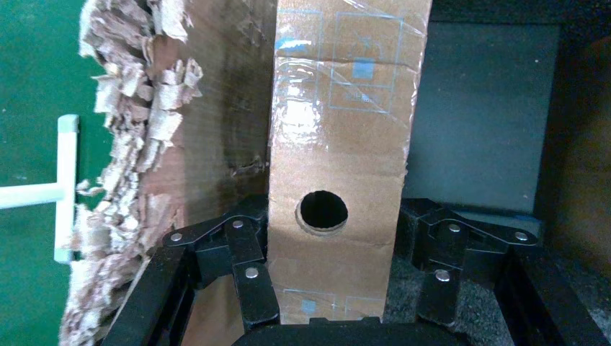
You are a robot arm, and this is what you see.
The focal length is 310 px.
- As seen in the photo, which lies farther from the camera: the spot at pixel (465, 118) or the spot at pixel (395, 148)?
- The spot at pixel (465, 118)
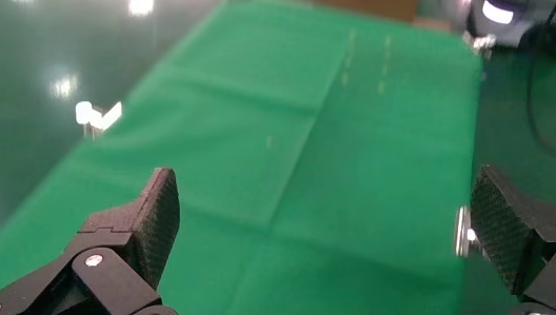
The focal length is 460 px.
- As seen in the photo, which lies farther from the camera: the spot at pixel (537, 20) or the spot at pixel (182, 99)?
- The spot at pixel (537, 20)
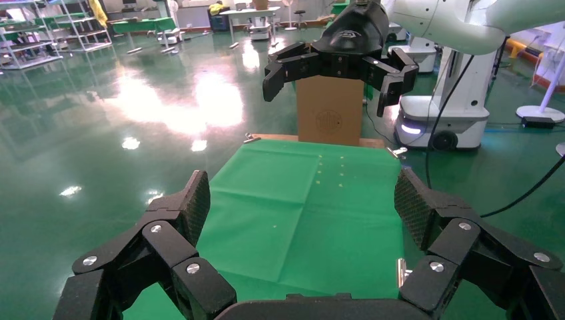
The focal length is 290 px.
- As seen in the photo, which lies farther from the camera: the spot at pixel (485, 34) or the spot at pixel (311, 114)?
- The spot at pixel (311, 114)
